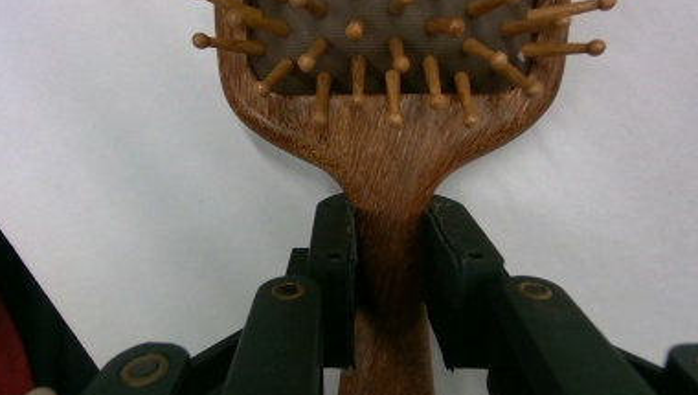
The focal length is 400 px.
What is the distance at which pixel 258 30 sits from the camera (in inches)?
3.10

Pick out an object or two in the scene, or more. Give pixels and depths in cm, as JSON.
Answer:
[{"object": "hairbrush", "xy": [392, 100], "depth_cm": 7.5}]

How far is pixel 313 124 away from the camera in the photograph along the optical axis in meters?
0.081

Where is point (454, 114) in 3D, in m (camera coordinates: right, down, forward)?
(0.021, -0.016, 0.079)

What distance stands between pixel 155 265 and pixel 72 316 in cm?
3.1

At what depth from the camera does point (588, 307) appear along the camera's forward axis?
10.9 cm

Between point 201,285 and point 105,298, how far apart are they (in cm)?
2.9

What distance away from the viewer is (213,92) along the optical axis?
11.2cm

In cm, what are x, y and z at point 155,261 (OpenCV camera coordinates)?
(-5.6, 1.9, 11.5)

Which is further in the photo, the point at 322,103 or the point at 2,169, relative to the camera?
the point at 2,169

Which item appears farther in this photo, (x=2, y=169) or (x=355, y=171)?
(x=2, y=169)

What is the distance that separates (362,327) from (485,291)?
0.028 metres

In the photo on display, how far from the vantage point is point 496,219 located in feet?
0.358

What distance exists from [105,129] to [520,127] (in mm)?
109

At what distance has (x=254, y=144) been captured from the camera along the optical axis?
11.2 cm

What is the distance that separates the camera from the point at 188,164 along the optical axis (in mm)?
113

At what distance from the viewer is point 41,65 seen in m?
0.113
